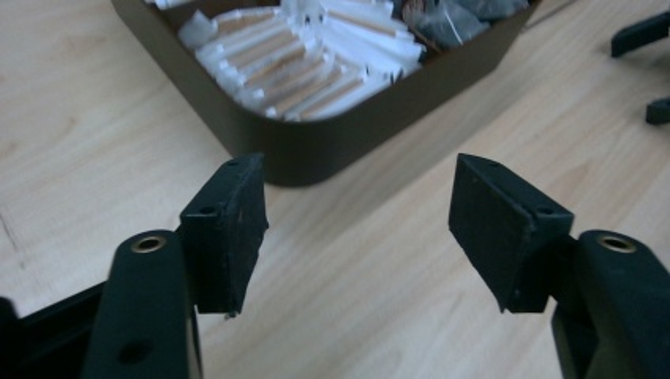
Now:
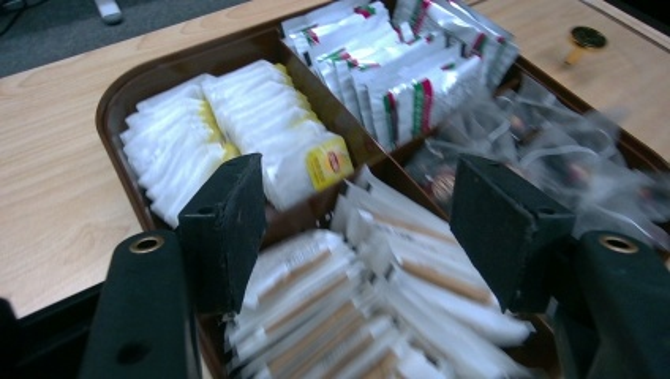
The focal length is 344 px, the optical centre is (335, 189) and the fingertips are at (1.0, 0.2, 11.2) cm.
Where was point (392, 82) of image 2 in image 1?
out of view
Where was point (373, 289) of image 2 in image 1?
[307, 25]
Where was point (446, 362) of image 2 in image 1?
[360, 67]
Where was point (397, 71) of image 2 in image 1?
out of view
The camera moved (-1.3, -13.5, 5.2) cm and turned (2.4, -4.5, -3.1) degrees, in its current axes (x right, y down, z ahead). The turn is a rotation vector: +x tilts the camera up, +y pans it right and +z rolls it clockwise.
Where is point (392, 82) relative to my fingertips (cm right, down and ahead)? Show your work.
Match in image 1: out of view, so can't triangulate
Estimated depth ≈ 21.3 cm
Right of the camera = (x − centre x) × depth / focal length = (392 − 335) × 21.3 / 344 = 3.5 cm
Down from the camera = (y − centre y) × depth / focal length = (82 − 189) × 21.3 / 344 = -6.6 cm
From the fingertips = (right, down, depth) − fingertips = (3.5, -6.6, 21.3) − (1.0, 0.2, 11.2) = (2.5, -6.8, 10.1) cm
Is that point where the fingertips would close? no
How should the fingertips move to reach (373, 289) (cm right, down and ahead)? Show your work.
Match in image 1: (307, 25)
Lens distortion: small
Without the rotation = (307, 25) rotated by (-2.4, 4.5, 3.1) degrees = (343, 42)
Shift in y = 42 − 289 = -247 px
Pixels from centre = 42 − 189 = -147 px
Depth = (focal length × move down − pixels from centre × move ahead) / shift = (344 × (-13.5) − (-147) × 5.2) / (-247) = (-4644 − (-764.4)) / (-247) = -3879.6 / (-247) = 15.7 cm
Right of the camera = (x − centre x) × depth / focal length = (373 − 335) × 15.7 / 344 = 1.7 cm
Down from the camera = (y − centre y) × depth / focal length = (289 − 189) × 15.7 / 344 = 4.6 cm
From the fingertips = (right, down, depth) − fingertips = (1.7, 4.6, 15.7) − (1.0, 0.2, 11.2) = (0.7, 4.4, 4.5) cm
Is that point where the fingertips would close? no
